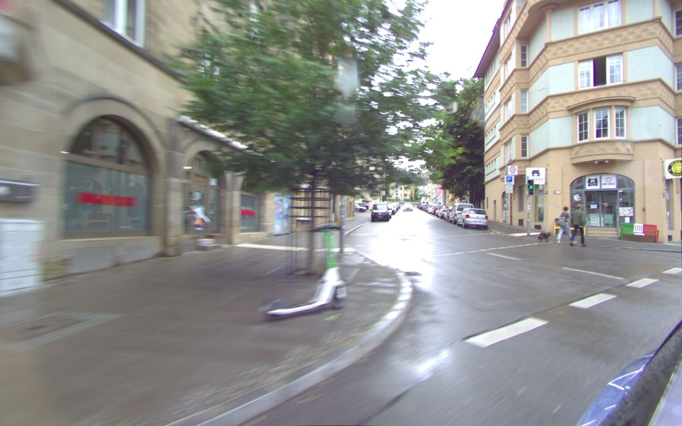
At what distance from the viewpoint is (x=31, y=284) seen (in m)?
5.66

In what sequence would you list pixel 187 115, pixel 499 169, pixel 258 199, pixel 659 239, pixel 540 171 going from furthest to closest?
pixel 499 169 → pixel 540 171 → pixel 659 239 → pixel 258 199 → pixel 187 115

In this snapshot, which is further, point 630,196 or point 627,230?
point 630,196

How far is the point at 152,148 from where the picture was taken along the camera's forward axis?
8959mm

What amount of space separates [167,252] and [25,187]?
12.4ft

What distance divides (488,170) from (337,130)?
1398 inches

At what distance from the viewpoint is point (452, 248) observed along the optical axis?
43.6 feet

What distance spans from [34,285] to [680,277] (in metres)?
13.3

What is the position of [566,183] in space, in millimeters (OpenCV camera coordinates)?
(13711, -1442, 21010)

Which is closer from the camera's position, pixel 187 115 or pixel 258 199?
pixel 187 115

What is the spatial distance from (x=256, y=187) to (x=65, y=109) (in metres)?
3.97

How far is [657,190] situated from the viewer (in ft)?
61.4

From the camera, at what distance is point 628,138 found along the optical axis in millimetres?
19110

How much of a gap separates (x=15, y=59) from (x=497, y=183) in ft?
120

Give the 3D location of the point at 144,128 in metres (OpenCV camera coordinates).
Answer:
(-4.66, -1.88, 8.53)

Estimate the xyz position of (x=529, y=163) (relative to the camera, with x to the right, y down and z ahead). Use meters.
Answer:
(13.60, -3.11, 24.91)

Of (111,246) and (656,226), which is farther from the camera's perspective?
(656,226)

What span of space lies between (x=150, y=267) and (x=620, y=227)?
76.2 feet

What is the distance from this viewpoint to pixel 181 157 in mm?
9885

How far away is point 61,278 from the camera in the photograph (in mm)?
6462

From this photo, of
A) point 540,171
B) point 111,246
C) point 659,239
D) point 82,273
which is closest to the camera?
point 82,273

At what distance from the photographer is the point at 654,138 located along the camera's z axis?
62.0 feet

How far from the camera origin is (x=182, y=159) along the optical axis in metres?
9.88
